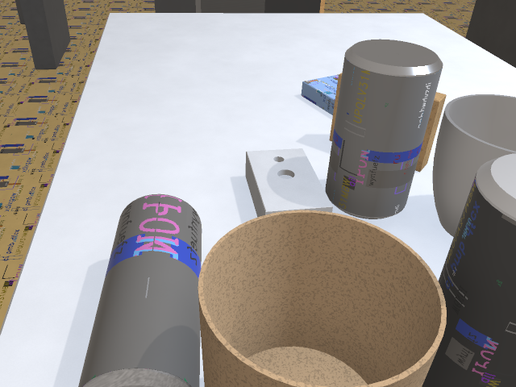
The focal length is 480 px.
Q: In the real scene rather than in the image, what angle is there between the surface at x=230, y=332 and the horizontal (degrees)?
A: 89
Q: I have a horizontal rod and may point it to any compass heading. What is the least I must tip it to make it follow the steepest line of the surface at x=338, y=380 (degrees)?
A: 0
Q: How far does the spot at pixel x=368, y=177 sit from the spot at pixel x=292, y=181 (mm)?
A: 58
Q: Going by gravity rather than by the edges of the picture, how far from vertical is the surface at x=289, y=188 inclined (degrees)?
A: 90
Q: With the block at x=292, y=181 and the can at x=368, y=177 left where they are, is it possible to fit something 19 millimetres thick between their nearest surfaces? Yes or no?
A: No.
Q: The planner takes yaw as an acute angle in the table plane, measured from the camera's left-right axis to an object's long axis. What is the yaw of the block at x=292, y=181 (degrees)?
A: 80
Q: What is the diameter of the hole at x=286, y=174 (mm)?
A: 14
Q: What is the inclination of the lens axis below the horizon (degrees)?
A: 34
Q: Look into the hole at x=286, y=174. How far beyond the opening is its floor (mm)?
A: 5
